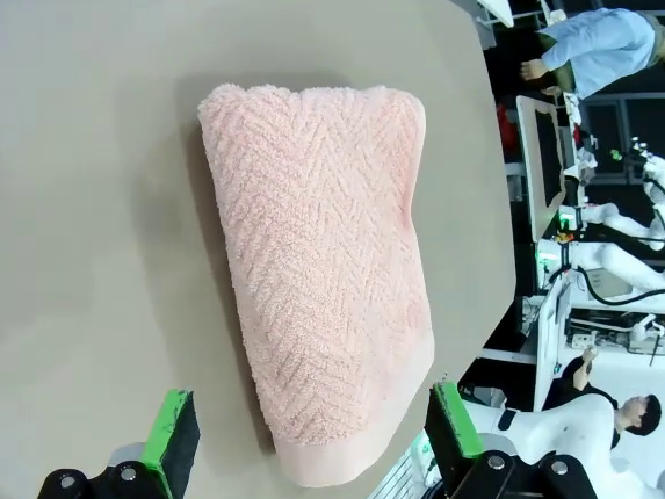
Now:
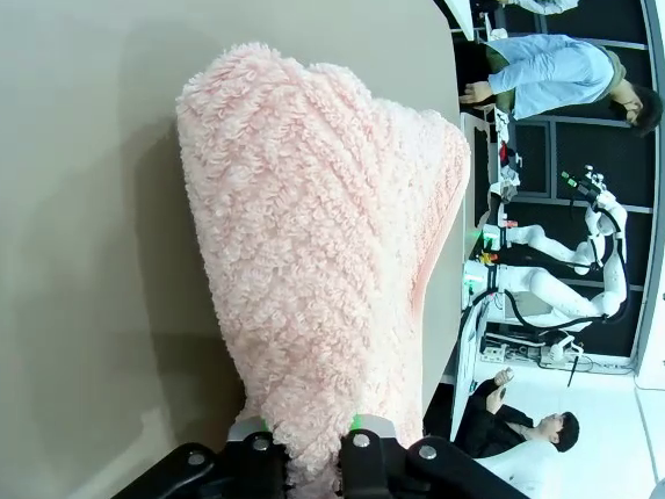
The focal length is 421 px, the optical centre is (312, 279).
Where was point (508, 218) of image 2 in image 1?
[590, 201]
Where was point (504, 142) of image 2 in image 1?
[576, 124]
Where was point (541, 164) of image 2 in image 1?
[616, 144]
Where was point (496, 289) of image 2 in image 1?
[569, 266]
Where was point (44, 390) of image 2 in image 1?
[164, 237]
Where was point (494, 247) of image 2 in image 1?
[571, 228]
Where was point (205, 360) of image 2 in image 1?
hidden
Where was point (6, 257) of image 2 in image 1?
[149, 172]
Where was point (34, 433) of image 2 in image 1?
[156, 258]
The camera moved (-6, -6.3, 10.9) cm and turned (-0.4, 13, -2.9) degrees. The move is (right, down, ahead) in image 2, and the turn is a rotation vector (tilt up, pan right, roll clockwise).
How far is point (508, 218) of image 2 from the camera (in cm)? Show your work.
Match in image 1: (590, 201)
Lens distortion: too large to triangulate
Estimated depth ≈ 417.3 cm
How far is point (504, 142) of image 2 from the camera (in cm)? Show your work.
Match in image 1: (576, 124)
Lens distortion: too large to triangulate
Estimated depth ≈ 355.5 cm
